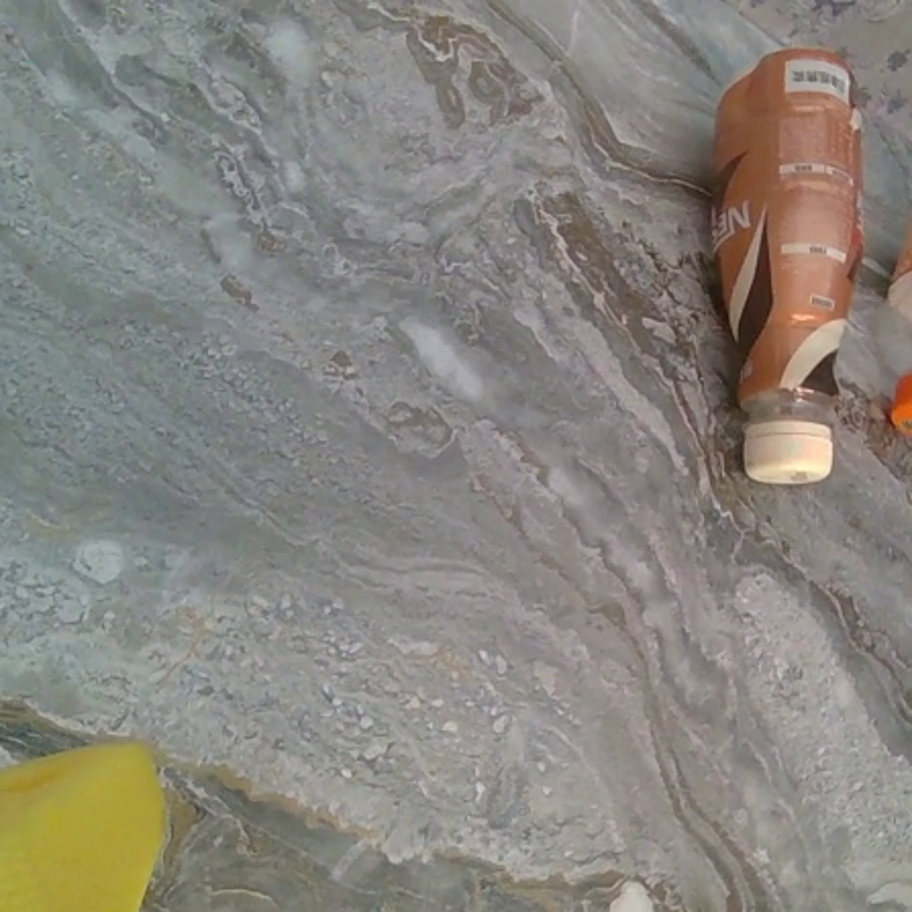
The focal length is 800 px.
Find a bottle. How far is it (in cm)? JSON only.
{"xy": [788, 141], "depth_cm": 29.8}
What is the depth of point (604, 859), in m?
0.237
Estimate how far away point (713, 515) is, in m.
0.298
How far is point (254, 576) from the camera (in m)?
0.205
